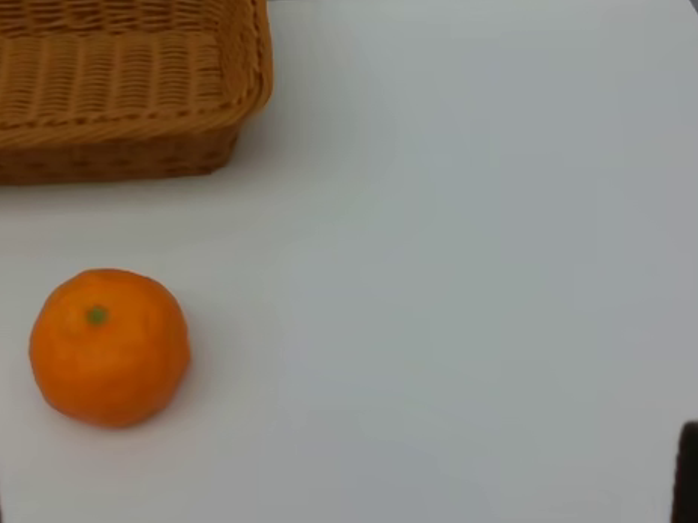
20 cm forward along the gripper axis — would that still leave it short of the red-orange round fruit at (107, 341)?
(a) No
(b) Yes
(b) Yes
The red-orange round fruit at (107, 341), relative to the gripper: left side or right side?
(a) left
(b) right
(a) left
